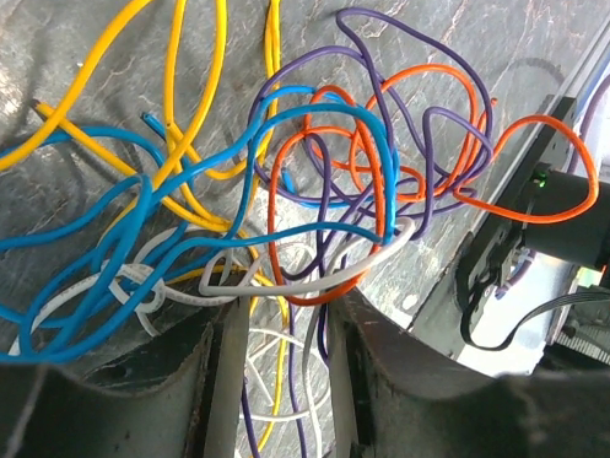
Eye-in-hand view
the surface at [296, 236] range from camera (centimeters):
16.3
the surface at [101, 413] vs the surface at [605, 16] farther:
surface at [605, 16]
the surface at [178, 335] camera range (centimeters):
9.3
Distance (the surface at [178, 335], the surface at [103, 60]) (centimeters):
5.7
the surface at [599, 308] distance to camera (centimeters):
393.6
